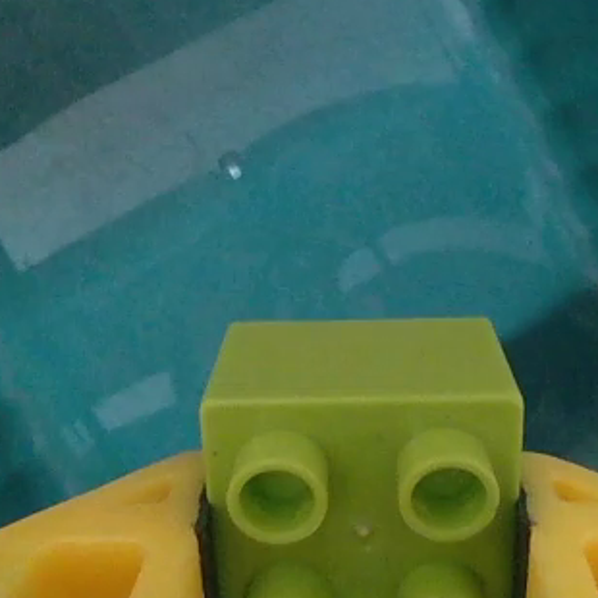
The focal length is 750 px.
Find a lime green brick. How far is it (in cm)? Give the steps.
Position in the image: (365, 438)
Edge pixels: (208, 498), (517, 493)
Apparent size = √((517 - 208)² + (498 - 493)²) = 309 px
Real size ≈ 3.1 cm
Distance = focal length × real size / apparent size = 750 × 3.1 / 309 = 7.5 cm
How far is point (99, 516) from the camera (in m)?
0.075
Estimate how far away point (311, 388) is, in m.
0.075
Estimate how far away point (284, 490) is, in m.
0.075
